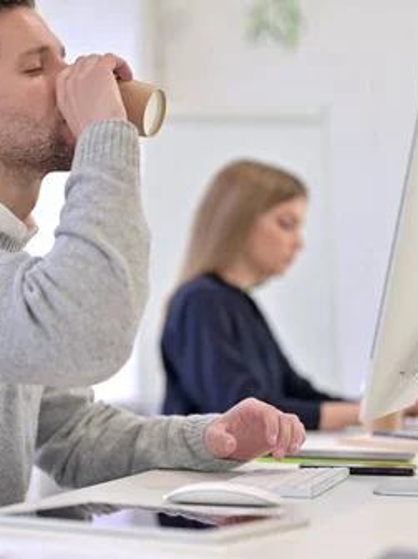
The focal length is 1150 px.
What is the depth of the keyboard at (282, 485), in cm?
139.2
